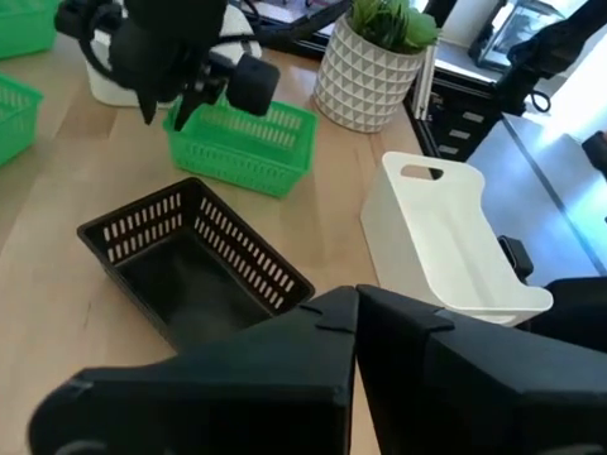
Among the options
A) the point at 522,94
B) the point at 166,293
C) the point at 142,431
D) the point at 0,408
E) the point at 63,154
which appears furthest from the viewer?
the point at 522,94

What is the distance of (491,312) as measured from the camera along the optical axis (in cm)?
35.4

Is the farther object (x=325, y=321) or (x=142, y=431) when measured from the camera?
(x=325, y=321)

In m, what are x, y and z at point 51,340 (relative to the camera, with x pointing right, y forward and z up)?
(-0.188, 0.306, -0.084)

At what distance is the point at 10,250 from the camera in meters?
0.34

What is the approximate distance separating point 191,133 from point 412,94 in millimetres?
424

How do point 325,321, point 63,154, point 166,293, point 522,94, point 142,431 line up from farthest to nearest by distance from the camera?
point 522,94 → point 63,154 → point 166,293 → point 325,321 → point 142,431

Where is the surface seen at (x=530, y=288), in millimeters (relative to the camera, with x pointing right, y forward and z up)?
(225, 398, -61)

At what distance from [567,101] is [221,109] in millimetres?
3754

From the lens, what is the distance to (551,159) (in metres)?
3.00

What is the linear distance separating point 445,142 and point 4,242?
0.79m

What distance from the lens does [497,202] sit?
234.4 centimetres

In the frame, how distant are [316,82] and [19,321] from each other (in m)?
0.48

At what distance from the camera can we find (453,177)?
1.627ft

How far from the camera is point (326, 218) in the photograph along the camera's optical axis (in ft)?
1.57

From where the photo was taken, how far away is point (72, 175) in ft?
1.34

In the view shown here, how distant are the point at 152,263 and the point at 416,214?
321 mm

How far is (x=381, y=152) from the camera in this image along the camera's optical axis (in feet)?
1.99

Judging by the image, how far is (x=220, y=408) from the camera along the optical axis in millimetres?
40

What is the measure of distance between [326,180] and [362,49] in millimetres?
175

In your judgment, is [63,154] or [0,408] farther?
[63,154]

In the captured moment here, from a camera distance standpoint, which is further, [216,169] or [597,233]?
[597,233]

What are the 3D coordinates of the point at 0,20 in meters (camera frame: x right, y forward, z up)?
(-0.328, 0.450, 0.224)
